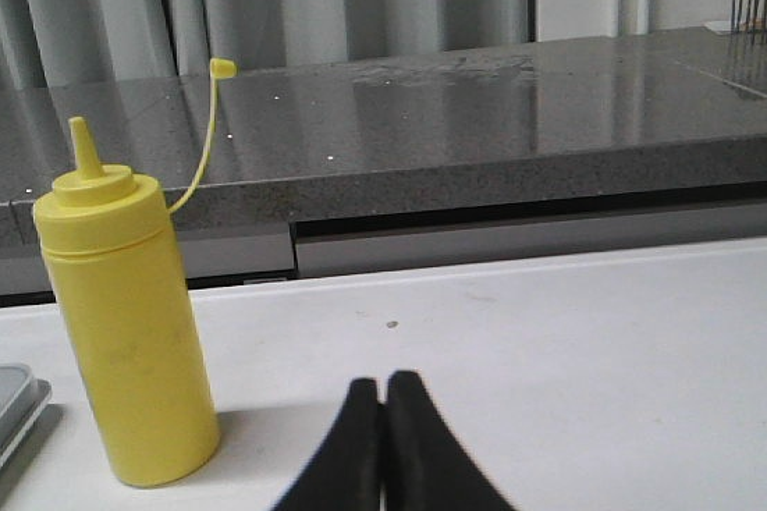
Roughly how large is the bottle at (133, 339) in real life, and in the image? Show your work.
True size ≈ 19.7 cm
Edge pixels: (74, 119), (172, 479)
Size in the image = sqrt((172 - 74)^2 + (479 - 119)^2) = 373 px
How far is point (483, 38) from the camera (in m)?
1.17
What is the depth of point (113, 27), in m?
1.12
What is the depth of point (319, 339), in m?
0.51
